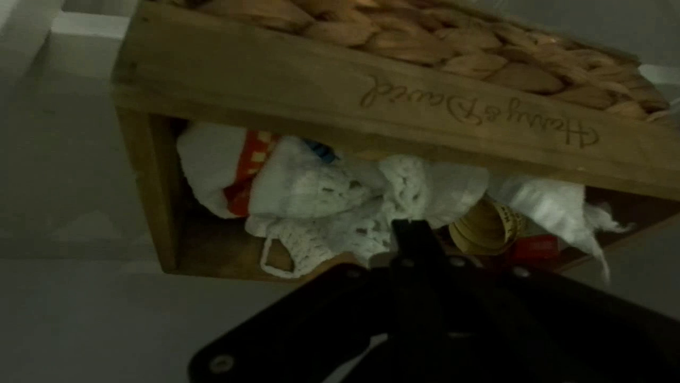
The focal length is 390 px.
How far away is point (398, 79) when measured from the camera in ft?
0.56

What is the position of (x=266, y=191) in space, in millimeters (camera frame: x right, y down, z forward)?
(-42, -2, 216)

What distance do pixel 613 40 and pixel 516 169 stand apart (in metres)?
0.37

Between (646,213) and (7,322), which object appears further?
(7,322)

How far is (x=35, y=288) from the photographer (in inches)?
21.22

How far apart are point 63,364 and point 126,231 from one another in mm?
196

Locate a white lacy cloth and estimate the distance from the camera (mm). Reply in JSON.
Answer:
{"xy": [340, 208], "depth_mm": 230}

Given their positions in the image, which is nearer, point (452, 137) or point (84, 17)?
point (452, 137)

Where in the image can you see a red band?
[251,176]

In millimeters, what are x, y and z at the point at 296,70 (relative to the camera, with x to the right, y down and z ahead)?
(-18, -49, 153)

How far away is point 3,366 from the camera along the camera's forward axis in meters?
0.49

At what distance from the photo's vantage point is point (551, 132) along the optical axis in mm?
188

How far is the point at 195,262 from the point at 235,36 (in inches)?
7.25

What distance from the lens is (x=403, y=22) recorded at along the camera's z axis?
0.19 meters

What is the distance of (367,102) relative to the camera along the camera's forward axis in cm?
15.7

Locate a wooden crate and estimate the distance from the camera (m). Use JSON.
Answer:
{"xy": [298, 68], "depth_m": 0.154}

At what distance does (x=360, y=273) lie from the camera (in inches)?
4.73

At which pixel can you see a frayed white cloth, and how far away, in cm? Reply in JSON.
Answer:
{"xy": [558, 213], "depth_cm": 19.0}

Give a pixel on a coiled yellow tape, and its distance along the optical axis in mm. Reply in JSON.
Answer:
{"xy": [480, 229], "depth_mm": 342}

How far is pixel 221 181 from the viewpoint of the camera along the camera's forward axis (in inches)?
8.62

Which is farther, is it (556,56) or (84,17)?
(84,17)

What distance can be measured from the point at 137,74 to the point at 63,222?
1.422 feet
